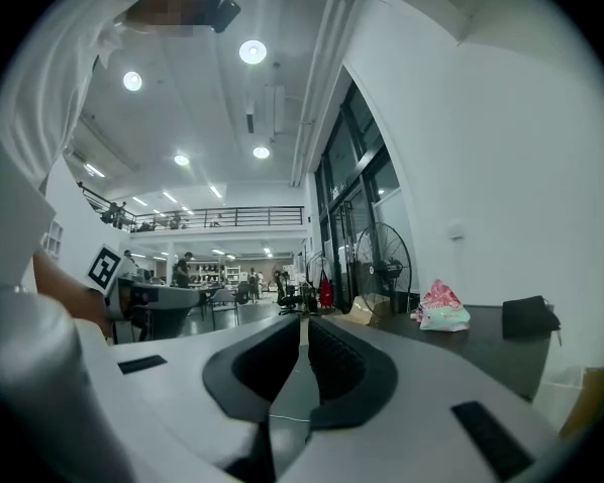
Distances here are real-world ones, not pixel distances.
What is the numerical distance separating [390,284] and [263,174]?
590.0 centimetres

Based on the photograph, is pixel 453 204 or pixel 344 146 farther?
pixel 344 146

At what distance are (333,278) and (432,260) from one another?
2899 mm

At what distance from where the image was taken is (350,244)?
2913 millimetres

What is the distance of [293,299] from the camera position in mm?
3774

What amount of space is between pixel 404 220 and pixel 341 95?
3100 millimetres

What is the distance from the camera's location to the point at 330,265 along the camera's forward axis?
396.4cm

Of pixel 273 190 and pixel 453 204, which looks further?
pixel 273 190

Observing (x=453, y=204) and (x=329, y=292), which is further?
(x=329, y=292)

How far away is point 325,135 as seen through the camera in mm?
3717

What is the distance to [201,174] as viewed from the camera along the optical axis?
5.202m

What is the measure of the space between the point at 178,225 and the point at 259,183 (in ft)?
12.395

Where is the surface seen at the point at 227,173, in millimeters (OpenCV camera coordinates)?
(-2912, -2628, 5404)

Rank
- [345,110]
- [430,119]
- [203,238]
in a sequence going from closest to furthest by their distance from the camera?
[430,119]
[345,110]
[203,238]

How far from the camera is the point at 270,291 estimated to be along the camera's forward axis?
5436 mm

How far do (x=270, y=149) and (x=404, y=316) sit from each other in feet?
18.290

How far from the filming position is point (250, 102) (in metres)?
2.968

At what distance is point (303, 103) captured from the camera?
2.935m

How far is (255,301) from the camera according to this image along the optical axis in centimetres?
526.9

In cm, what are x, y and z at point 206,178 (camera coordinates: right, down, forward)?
(-387.6, -251.1, 543.3)

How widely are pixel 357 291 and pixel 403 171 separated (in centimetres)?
232.5

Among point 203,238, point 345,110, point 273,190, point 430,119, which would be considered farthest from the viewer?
point 273,190

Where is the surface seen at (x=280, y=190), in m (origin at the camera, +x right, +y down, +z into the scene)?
(-0.885, -2.050, 5.999)
